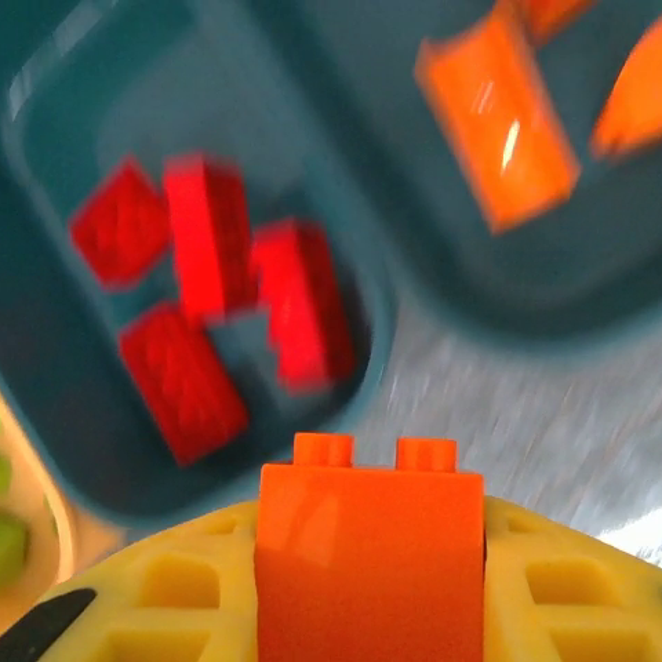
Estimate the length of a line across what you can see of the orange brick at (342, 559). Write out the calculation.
Actual size: about 3.0 cm
Edges: (255, 559), (483, 559)
Size in the image = 483 - 255 = 228 px
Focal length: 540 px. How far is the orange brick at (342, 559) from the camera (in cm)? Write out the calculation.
Distance = focal length * actual size / size in the image = 540 * 3.0 / 228 = 7.1 cm
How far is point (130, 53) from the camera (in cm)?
25.5
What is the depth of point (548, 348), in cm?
21.9
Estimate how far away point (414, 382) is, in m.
0.241
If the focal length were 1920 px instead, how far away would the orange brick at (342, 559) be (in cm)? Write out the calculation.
Distance = focal length * actual size / size in the image = 1920 * 3.0 / 228 = 25.3 cm
